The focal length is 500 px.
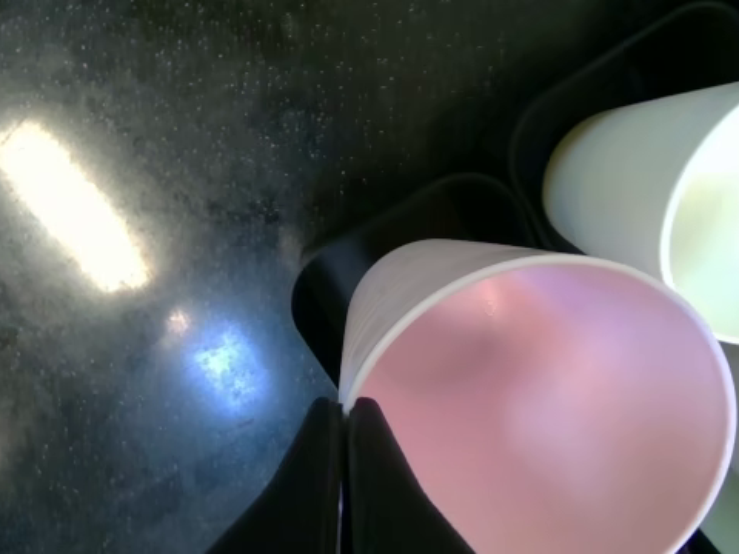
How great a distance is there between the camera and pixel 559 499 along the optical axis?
124mm

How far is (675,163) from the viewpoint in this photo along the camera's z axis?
0.462ft

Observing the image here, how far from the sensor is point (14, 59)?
0.544 feet

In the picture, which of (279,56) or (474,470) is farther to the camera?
(279,56)

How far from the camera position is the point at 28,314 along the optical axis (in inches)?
7.40

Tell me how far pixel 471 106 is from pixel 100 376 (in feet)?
0.63

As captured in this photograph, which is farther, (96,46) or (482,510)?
(96,46)

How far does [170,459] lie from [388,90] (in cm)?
18.5

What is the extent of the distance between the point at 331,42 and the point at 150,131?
3.04 inches

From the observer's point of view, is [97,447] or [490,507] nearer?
[490,507]

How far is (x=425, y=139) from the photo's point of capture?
207mm

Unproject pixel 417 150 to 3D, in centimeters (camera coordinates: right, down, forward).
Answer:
(1.9, -5.2, 20.7)

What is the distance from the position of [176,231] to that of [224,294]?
0.03m

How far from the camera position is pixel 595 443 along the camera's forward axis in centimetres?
12.5

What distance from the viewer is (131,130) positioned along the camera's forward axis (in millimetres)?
180

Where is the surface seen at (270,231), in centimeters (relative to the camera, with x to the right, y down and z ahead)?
(-4.1, -1.9, 20.2)

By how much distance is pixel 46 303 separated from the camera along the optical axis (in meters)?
0.19

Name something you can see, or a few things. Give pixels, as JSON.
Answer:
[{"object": "pink cup", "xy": [559, 402]}]
